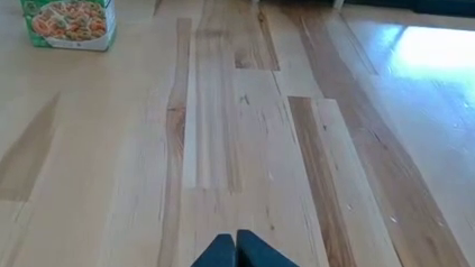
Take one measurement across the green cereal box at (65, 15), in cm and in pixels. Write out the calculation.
Real size ≈ 7.8 cm
Opposite edges: (24, 15), (113, 15)
Apparent size = 113 - 24 = 89 px
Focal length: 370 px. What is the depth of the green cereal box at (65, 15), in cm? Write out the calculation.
Depth = focal length * real size / apparent size = 370 * 7.8 / 89 = 32.4 cm
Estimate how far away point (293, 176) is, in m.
0.256
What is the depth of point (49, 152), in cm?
25.3
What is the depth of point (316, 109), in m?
0.312
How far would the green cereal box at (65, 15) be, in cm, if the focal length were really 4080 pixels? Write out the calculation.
Depth = focal length * real size / apparent size = 4080 * 7.8 / 89 = 357.6 cm
